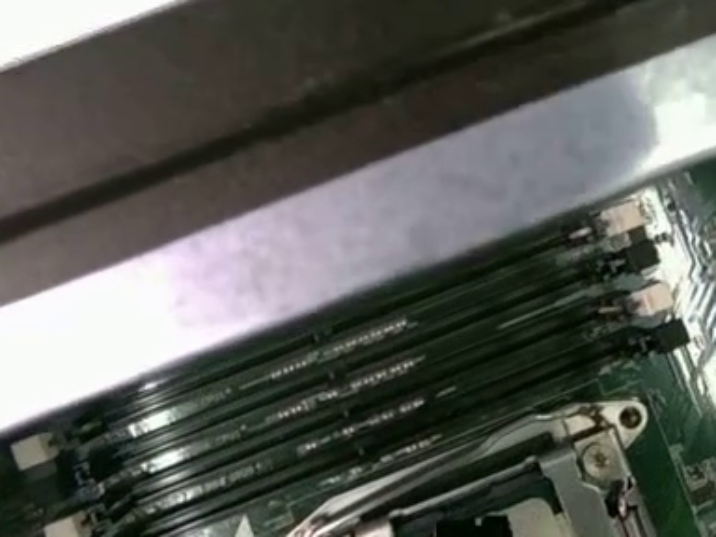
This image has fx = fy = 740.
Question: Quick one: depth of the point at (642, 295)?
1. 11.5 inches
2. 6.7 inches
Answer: 2

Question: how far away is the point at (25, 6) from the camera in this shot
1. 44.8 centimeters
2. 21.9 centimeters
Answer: 2

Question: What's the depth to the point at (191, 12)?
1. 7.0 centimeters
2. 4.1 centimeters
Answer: 2

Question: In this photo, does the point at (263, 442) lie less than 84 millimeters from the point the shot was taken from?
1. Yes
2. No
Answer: 2

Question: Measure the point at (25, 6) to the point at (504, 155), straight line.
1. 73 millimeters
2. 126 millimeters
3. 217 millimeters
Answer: 3

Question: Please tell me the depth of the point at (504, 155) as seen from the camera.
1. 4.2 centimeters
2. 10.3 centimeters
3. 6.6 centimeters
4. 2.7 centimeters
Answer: 1

